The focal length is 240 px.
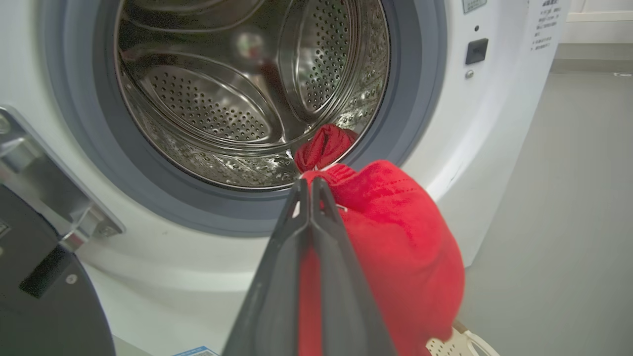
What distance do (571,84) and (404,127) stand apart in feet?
4.37

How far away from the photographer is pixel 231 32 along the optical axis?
19.63 inches

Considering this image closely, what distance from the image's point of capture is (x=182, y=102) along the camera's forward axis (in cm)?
56.3

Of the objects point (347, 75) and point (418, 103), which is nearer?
point (418, 103)

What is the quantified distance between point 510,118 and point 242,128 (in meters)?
0.55

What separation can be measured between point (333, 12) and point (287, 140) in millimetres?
329

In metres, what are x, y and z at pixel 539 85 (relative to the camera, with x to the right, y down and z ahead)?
(0.262, -0.102, 0.274)

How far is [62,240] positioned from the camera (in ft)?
0.63

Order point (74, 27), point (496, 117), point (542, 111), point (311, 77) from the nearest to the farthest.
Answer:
1. point (74, 27)
2. point (496, 117)
3. point (311, 77)
4. point (542, 111)

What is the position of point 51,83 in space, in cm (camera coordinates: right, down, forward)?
(-19.1, -6.5, 16.7)

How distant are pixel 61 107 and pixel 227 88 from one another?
0.41 meters

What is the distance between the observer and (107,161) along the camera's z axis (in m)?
0.21

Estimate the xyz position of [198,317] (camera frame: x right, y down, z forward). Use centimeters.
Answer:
(-16.7, 20.8, 34.4)

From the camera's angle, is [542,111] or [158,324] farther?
[542,111]

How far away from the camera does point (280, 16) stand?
513 mm

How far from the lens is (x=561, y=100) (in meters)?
0.96

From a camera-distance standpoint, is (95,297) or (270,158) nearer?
(95,297)

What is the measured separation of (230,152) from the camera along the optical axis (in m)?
0.65

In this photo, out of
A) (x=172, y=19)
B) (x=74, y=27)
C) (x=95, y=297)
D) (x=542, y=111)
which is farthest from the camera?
(x=542, y=111)

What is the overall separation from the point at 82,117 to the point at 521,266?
76.6 cm

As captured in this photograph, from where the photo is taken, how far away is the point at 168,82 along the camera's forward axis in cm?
53.0

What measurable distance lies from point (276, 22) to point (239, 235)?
0.45m

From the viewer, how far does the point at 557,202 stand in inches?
24.35
